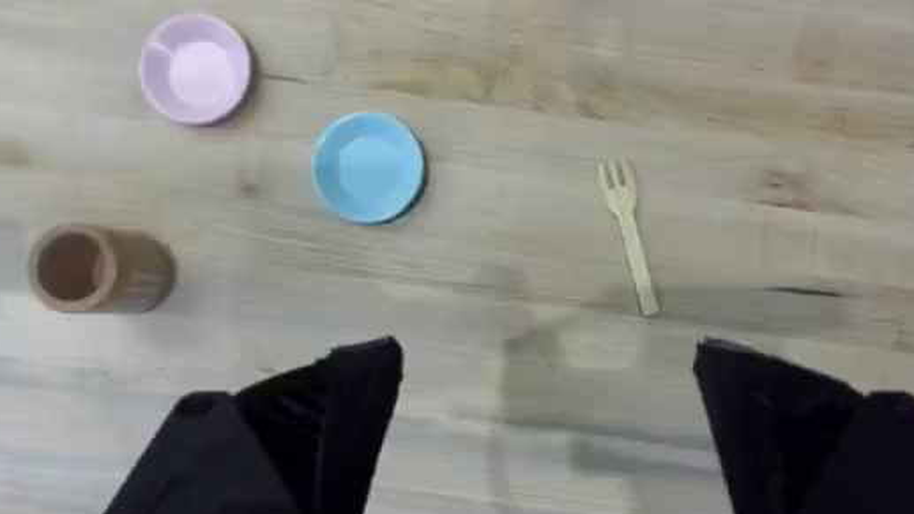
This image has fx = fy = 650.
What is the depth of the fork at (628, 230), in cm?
46.8
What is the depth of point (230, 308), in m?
0.466
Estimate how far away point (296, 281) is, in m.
0.467
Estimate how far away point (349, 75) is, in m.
0.469
